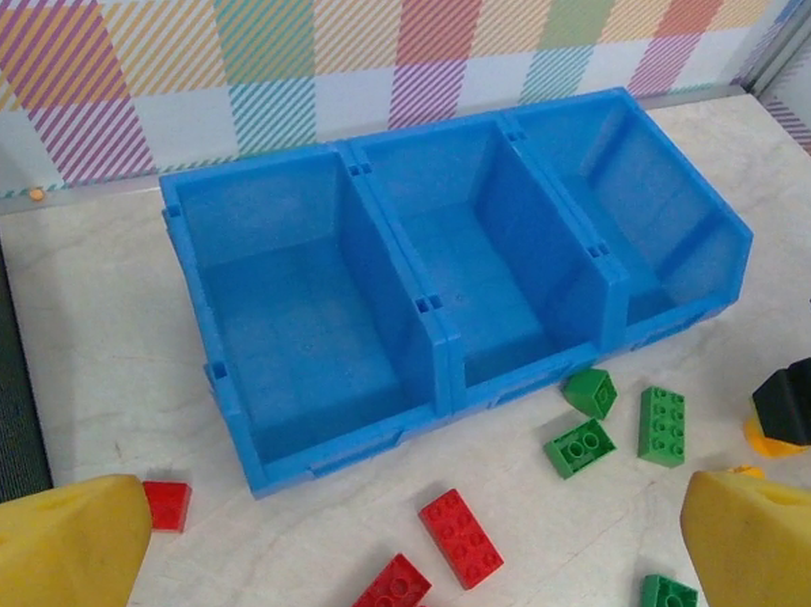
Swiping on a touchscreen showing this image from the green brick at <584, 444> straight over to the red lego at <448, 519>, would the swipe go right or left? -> left
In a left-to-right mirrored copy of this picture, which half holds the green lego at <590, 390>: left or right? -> left
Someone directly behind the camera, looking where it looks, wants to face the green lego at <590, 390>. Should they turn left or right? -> right
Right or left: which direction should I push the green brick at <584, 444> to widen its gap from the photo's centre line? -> right
